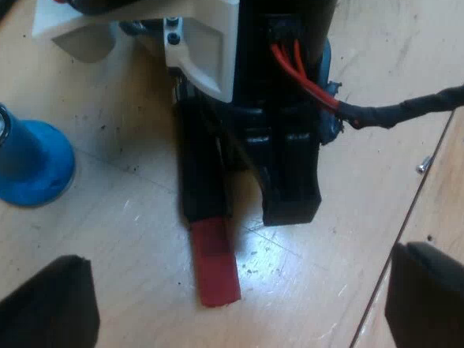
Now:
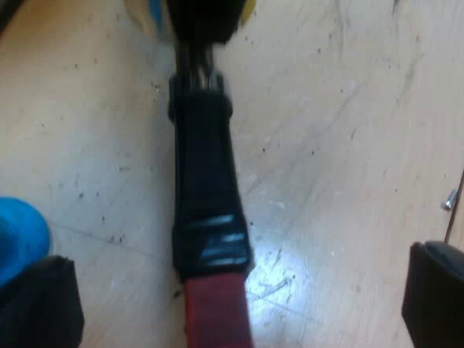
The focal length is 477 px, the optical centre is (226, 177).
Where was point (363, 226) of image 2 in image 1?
[345, 179]
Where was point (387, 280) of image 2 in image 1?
[360, 226]
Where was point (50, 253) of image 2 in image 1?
[75, 174]
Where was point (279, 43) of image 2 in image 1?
hidden
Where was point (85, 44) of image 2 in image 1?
out of view
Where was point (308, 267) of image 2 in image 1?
hidden
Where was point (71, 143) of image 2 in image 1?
[96, 80]
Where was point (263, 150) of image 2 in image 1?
hidden
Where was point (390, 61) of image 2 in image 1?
[388, 36]
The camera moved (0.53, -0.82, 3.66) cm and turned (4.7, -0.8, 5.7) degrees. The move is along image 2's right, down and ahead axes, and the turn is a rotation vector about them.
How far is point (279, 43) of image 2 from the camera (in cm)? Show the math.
In image 1: hidden, so can't triangulate
Depth ≈ 29.5 cm
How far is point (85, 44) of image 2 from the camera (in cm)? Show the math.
In image 1: out of view, so can't triangulate
Depth ≈ 28.9 cm
